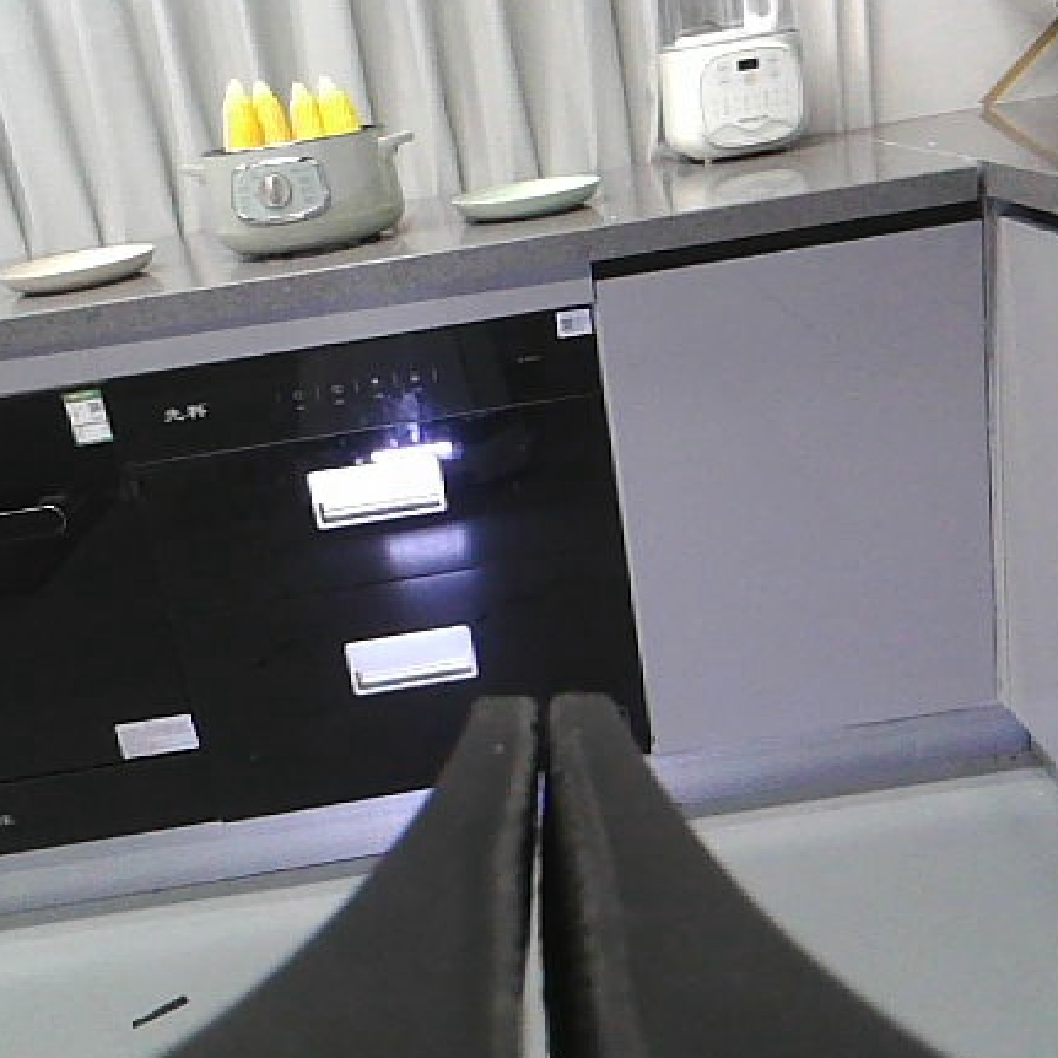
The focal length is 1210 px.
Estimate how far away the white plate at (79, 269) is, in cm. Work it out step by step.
True size ≈ 17.8 cm
Endpoints: (2, 281), (147, 259)
Size in pixels = √((147 − 2)² + (281 − 259)²) = 147 px
Distance from the camera = focal length × true size ÷ size in pixels = 1210 × 17.8 ÷ 147 = 146.5 cm
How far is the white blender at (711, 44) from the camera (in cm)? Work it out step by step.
True size ≈ 20.1 cm
Endpoints: (660, 47), (797, 40)
Size in pixels = √((797 − 660)² + (47 − 40)²) = 137 px
Distance from the camera = focal length × true size ÷ size in pixels = 1210 × 20.1 ÷ 137 = 177.5 cm
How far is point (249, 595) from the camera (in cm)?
155.9
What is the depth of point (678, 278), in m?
1.436
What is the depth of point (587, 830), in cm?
9.0
